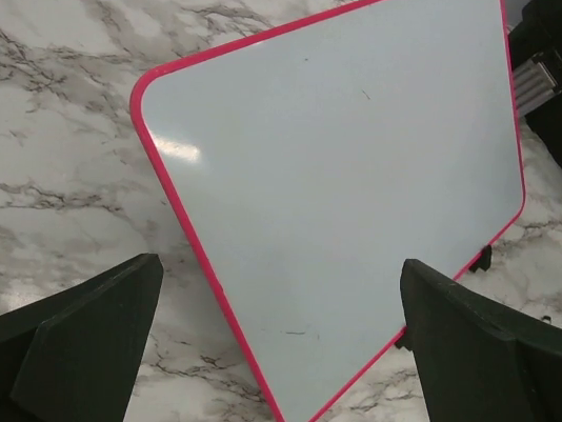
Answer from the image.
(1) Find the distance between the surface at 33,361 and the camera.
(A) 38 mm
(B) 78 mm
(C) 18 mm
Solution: B
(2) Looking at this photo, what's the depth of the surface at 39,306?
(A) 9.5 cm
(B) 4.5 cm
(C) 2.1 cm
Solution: A
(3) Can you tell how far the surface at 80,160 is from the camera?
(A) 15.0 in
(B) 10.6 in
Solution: A
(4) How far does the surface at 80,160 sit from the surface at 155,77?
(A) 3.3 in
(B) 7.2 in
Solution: B
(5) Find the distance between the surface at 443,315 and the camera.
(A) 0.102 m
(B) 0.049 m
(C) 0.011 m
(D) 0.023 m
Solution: A
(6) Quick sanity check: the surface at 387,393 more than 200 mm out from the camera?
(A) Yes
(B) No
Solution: A
